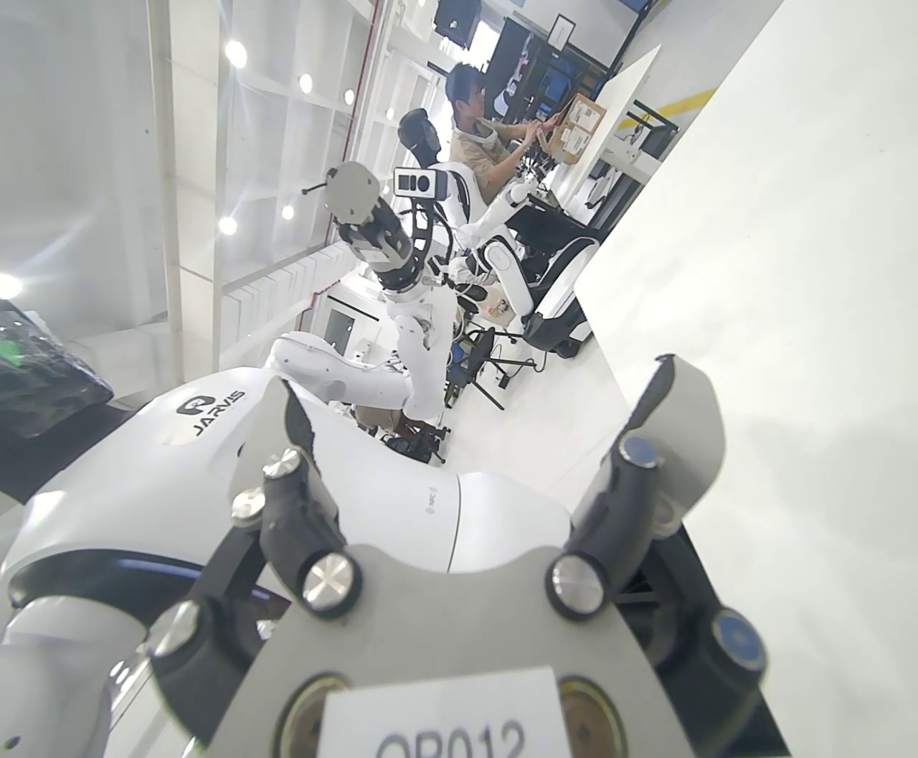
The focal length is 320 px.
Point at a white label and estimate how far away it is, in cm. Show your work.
Position in the image: (508, 714)
Endpoints: (324, 712), (561, 712)
Size in pixels = 561 - 324 = 237 px
True size: about 3.5 cm
Distance from the camera = focal length * true size / size in pixels = 320 * 3.5 / 237 = 4.7 cm
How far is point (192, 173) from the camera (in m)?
2.56
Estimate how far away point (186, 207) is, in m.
2.68
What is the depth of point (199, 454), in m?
0.33
